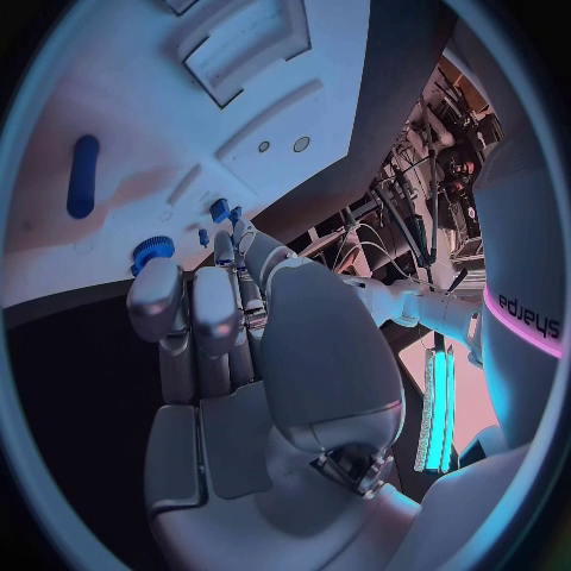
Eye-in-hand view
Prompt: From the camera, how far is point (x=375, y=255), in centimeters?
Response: 141.4 cm

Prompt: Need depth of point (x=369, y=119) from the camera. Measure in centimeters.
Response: 16.4 cm

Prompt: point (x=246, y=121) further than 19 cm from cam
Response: No

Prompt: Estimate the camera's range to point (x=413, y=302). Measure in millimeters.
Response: 357 mm

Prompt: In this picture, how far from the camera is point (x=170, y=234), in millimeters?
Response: 190 mm

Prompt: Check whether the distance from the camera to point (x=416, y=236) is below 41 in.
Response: Yes

